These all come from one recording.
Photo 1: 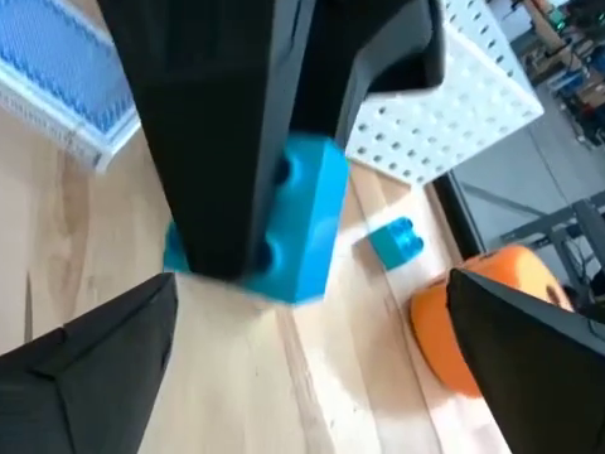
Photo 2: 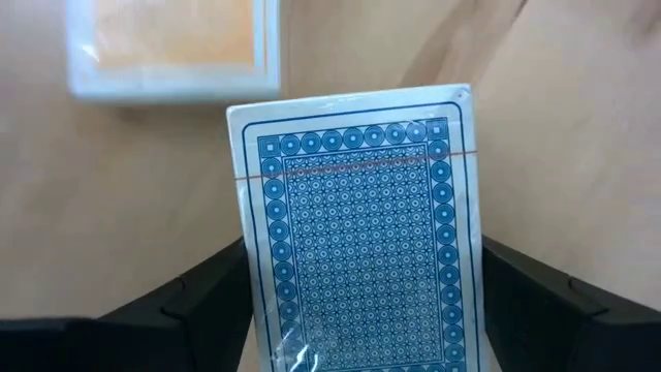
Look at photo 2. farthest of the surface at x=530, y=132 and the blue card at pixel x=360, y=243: The surface at x=530, y=132
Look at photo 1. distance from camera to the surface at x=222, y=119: 6.7 cm
